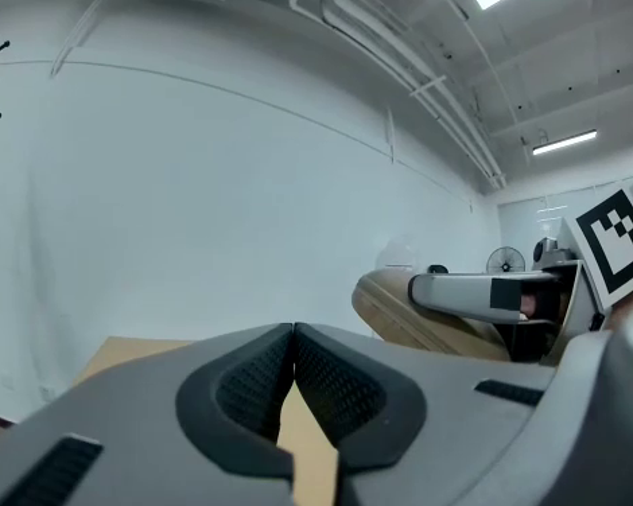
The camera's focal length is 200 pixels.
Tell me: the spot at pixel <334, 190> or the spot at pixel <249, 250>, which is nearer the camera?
the spot at pixel <249, 250>
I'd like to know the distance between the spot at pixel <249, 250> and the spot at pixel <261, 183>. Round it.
42 cm
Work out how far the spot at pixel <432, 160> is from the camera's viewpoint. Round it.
259 cm
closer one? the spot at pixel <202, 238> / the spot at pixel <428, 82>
the spot at pixel <202, 238>
